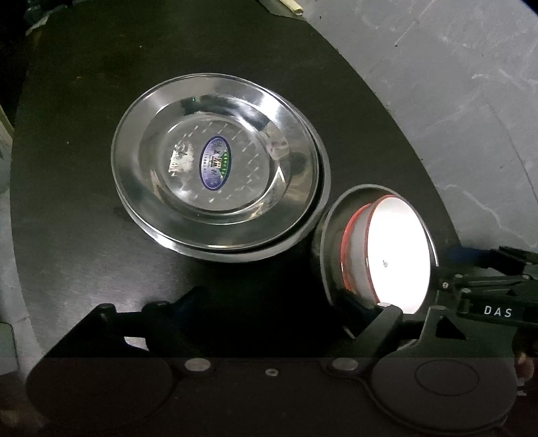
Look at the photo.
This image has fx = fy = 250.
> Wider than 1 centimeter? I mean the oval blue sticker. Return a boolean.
True
